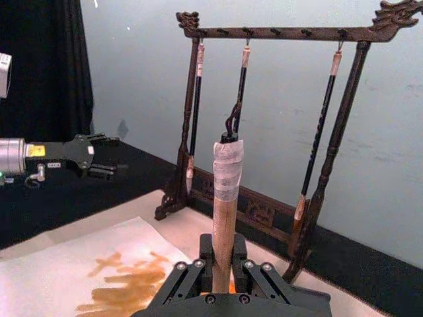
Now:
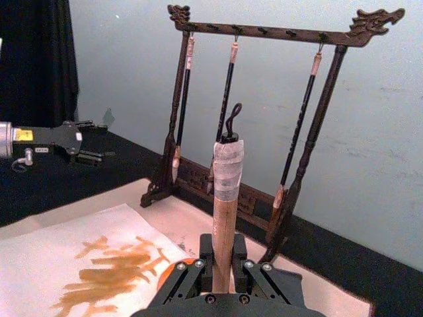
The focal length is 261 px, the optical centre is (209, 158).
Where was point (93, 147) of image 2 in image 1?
[105, 160]
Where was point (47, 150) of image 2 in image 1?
[59, 165]
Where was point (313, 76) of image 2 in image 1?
[333, 76]
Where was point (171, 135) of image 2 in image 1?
[184, 144]
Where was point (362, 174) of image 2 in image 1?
[392, 179]
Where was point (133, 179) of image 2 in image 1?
[147, 192]
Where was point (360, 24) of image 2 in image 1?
[384, 17]
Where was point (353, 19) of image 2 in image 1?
[377, 12]
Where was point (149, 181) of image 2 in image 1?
[163, 193]
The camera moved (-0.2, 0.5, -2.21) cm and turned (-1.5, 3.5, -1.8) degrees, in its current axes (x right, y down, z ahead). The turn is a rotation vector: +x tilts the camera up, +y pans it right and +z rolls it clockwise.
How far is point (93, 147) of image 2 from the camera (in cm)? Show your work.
In image 1: (105, 160)
Lens distortion: small
With the camera's turn undone = (105, 160) rotated by (1.5, -3.5, 1.8) degrees = (86, 150)
Shift in x = 86 - 93 = -7 px, too small to triangulate
Depth ≈ 76.4 cm
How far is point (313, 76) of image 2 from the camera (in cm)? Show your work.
In image 1: (333, 76)
Lens distortion: small
With the camera's turn undone = (333, 76) rotated by (1.5, -3.5, 1.8) degrees = (317, 74)
Shift in x = 317 - 313 = 4 px, too small to triangulate
Depth ≈ 32.5 cm
